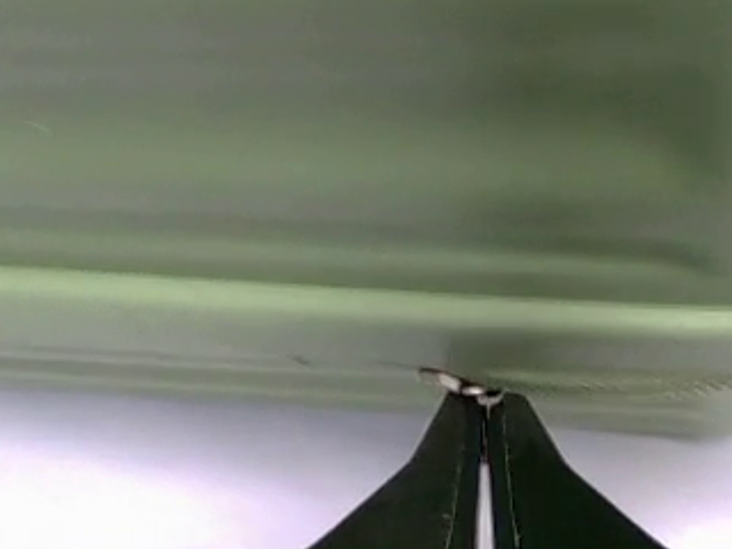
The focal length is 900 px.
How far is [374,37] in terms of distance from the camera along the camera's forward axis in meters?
0.077

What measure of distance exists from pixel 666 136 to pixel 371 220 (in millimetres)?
37

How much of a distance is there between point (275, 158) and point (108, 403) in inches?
8.58

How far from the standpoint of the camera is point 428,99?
0.270 ft

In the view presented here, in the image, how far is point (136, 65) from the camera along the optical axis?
0.089 metres

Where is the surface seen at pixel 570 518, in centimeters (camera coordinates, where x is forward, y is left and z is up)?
(9.0, -2.1, -2.5)

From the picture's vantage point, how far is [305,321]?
124mm

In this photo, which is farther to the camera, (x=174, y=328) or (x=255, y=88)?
(x=174, y=328)

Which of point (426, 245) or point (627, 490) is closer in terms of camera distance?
point (426, 245)

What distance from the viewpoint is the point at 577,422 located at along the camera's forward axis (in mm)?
233

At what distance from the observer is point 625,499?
227 millimetres

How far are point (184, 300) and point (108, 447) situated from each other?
0.579ft

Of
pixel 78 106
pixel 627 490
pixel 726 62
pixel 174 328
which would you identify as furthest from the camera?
pixel 627 490

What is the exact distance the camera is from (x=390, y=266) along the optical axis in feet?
0.365

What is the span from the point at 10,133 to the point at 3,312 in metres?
0.049

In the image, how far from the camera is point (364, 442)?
0.260 metres

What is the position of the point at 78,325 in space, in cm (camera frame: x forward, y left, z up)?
(14.5, 4.3, -0.8)

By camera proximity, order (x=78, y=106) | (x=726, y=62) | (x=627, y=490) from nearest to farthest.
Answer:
1. (x=726, y=62)
2. (x=78, y=106)
3. (x=627, y=490)

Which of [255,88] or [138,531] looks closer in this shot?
[255,88]

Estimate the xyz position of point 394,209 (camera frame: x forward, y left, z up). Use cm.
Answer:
(10.0, -0.3, 0.7)

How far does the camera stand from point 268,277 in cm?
12.2

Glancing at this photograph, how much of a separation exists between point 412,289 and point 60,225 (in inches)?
1.84

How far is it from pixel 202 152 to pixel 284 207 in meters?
0.011
